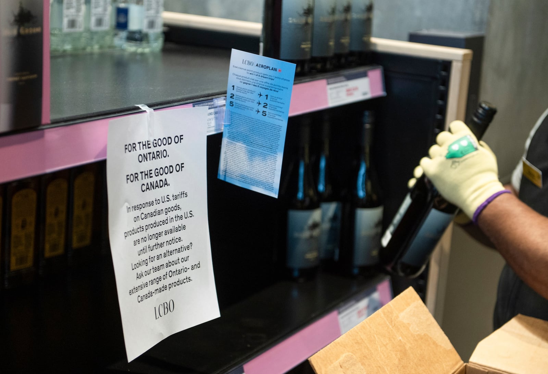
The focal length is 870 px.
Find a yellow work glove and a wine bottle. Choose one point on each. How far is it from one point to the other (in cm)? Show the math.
Yellow work glove: at (463, 169), depth ≈ 131.0 cm
Wine bottle: at (423, 216), depth ≈ 136.5 cm
Difference in the image plane ≈ 8.9 cm
Depth difference = 136.5 - 131.0 = 5.5 cm
Straight-line distance = √(difference in the image plane² + depth difference²) = √(8.9² + 5.5²) = 10.5 cm
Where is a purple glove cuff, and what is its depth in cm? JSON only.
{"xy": [487, 203], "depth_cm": 129.0}
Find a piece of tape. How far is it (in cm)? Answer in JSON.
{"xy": [148, 118], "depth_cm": 96.4}
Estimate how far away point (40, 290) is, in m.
1.25
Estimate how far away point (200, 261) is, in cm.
103.3
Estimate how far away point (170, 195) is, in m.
0.99
